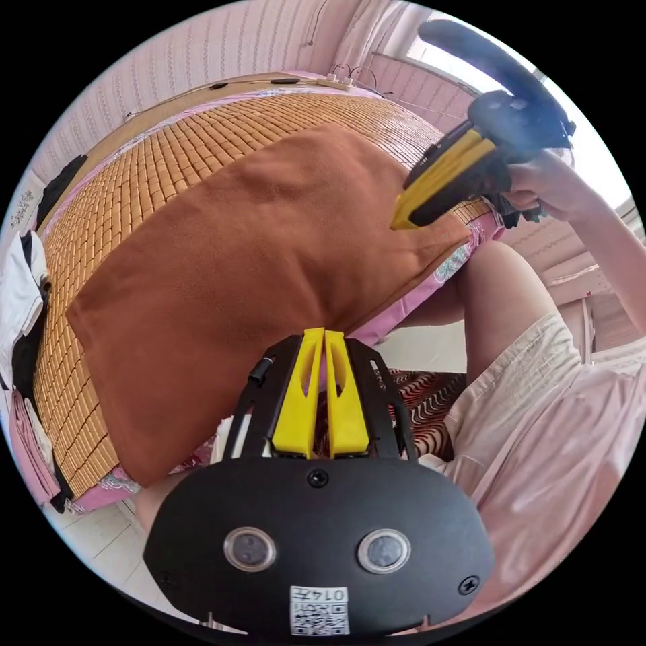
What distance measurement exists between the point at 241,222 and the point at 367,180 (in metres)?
0.191

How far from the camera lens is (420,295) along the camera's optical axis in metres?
0.244

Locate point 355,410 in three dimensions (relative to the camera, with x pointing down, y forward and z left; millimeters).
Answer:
(33, 72, -12)

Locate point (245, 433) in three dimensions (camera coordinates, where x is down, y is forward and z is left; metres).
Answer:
(0.040, 0.062, 0.030)

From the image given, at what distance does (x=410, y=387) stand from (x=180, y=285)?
41.1cm

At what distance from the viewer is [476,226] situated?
0.294 metres

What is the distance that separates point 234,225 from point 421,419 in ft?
1.137

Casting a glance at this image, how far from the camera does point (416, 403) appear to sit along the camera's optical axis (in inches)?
11.21

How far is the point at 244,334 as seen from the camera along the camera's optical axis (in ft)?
0.542

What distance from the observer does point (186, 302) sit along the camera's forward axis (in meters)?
0.155

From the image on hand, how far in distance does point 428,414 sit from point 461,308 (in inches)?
10.28

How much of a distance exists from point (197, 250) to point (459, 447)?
1.200 feet

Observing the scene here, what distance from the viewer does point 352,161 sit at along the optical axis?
0.226 m

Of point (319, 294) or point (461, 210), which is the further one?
point (461, 210)

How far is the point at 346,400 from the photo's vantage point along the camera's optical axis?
0.251 feet

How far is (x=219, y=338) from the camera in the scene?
16.0 cm

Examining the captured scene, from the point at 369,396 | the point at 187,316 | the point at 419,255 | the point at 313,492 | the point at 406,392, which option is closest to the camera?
the point at 313,492

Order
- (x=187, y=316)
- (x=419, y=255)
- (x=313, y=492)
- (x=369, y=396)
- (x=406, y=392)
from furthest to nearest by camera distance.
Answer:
(x=406, y=392)
(x=419, y=255)
(x=187, y=316)
(x=369, y=396)
(x=313, y=492)

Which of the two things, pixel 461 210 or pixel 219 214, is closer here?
pixel 219 214

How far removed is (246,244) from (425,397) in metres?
0.346

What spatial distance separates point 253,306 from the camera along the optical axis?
168 mm

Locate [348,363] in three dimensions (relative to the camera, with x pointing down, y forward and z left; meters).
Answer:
(0.017, 0.095, -0.012)

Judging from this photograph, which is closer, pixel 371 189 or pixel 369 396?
pixel 369 396
